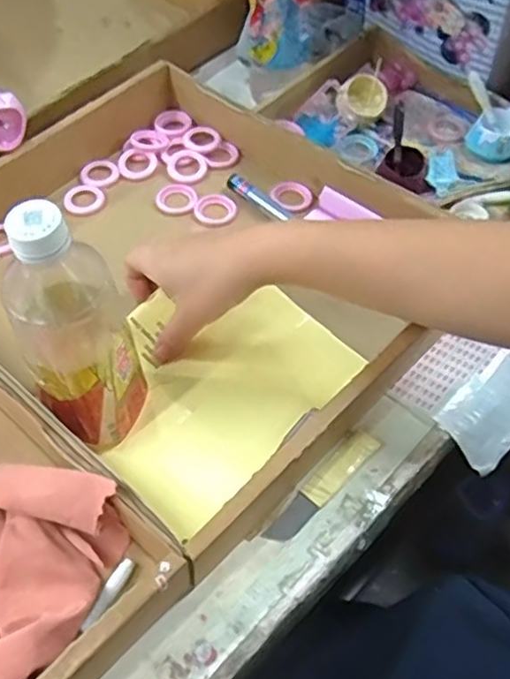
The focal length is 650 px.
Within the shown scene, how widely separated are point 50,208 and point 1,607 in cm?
23.8

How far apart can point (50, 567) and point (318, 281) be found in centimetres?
25.0

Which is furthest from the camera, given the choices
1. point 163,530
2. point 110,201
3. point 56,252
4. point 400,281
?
point 110,201

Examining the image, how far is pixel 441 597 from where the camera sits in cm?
51.4

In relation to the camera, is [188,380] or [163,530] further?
[188,380]

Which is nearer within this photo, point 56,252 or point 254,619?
point 56,252

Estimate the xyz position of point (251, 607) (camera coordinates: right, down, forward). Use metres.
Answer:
(-0.002, 0.169, 0.400)

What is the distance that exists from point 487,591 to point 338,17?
1.881 ft

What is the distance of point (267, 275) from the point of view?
43.8 centimetres

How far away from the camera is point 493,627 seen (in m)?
0.490

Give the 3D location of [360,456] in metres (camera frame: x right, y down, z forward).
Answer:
(0.073, 0.083, 0.461)

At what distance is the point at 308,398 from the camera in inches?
19.12

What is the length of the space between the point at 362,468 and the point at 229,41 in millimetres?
502

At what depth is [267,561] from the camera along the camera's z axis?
41.9cm

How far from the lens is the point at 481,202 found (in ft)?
2.024

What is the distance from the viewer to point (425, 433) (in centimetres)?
48.5

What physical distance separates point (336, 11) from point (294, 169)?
212 millimetres

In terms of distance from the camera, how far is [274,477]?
1.300 feet

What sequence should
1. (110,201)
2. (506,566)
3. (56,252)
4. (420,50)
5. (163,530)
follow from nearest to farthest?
1. (56,252)
2. (163,530)
3. (110,201)
4. (420,50)
5. (506,566)

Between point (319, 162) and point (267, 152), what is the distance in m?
0.057

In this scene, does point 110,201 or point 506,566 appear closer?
point 110,201

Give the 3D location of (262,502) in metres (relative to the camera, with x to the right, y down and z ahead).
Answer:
(0.004, 0.101, 0.396)

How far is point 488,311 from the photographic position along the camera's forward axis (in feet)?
1.310
